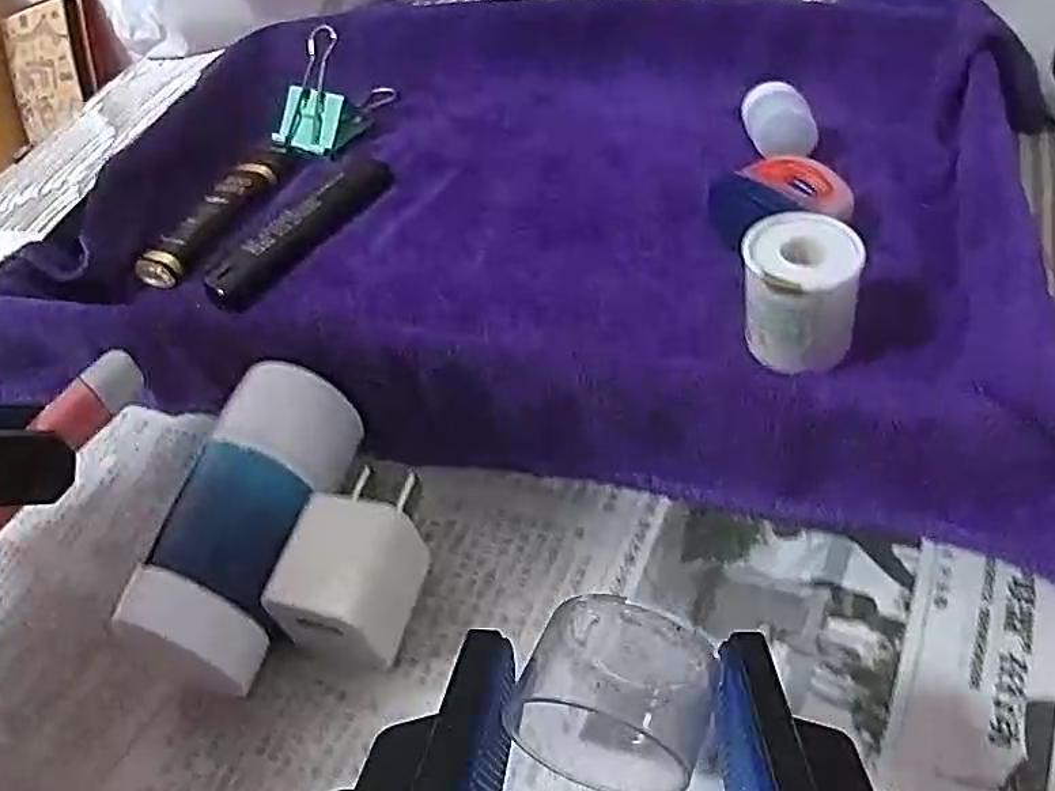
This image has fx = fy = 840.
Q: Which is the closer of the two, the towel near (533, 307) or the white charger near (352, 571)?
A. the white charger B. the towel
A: A. the white charger
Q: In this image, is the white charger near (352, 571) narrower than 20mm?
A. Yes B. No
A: B. No
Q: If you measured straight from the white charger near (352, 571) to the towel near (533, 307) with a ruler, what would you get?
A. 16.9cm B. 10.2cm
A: B. 10.2cm
